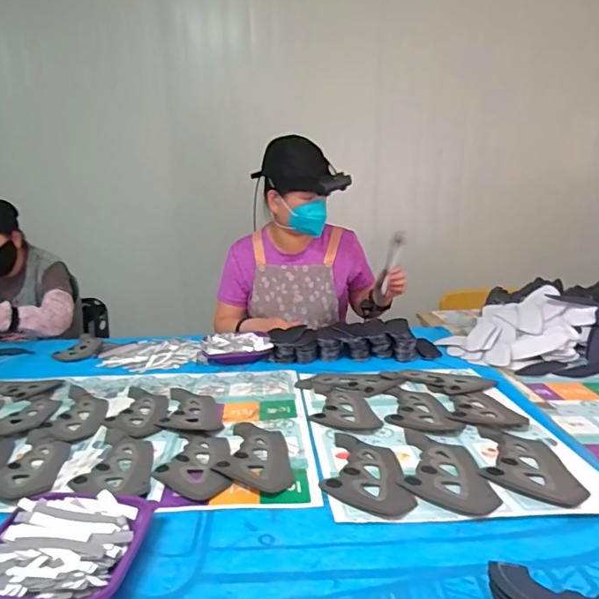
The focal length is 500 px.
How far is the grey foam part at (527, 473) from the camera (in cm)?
71.4
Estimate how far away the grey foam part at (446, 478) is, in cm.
72.9
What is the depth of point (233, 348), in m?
1.219
